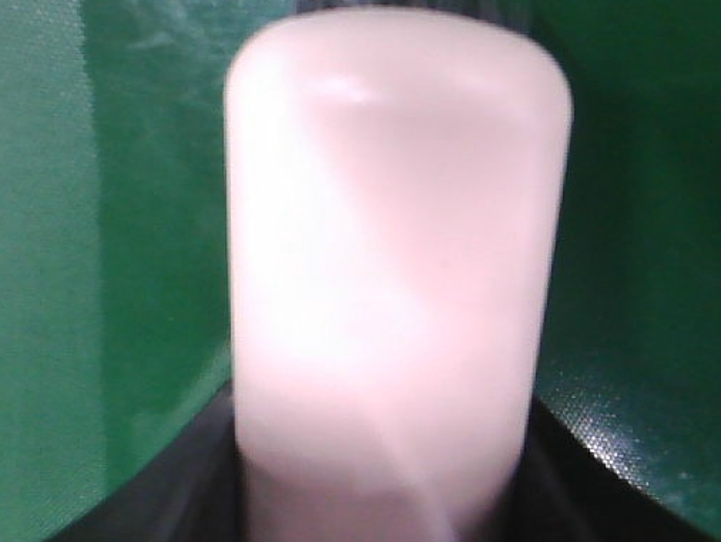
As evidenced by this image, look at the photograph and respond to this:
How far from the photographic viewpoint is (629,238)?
134 millimetres

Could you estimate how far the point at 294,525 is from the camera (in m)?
0.10

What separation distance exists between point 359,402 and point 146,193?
0.07 metres

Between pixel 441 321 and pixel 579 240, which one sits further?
pixel 579 240

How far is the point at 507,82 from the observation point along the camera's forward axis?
0.274 ft

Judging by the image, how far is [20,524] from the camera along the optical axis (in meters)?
0.20

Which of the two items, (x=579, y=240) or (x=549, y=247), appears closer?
(x=549, y=247)

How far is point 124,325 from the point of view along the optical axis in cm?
16.1

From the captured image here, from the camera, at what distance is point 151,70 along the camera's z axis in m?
0.13

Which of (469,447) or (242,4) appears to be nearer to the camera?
(469,447)

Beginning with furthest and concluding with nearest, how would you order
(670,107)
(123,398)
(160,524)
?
(123,398) → (670,107) → (160,524)

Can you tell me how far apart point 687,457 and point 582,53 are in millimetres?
91

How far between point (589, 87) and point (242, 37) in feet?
0.20

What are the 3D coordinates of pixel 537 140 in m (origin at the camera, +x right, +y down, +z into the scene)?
(0.022, -0.016, 0.087)

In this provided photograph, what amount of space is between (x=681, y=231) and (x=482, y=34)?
0.229 ft

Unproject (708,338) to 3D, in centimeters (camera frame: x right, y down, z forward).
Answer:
(6.9, 1.3, 14.1)

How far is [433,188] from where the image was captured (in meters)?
0.09

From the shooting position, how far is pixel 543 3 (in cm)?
11.8

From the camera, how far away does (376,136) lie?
8.1 centimetres

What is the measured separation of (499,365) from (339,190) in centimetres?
3.4

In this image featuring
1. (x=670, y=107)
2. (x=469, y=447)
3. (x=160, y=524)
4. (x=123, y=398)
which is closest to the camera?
(x=160, y=524)

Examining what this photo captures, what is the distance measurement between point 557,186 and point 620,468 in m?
0.09

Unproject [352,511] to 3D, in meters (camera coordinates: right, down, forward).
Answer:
(-0.001, 0.033, 0.098)
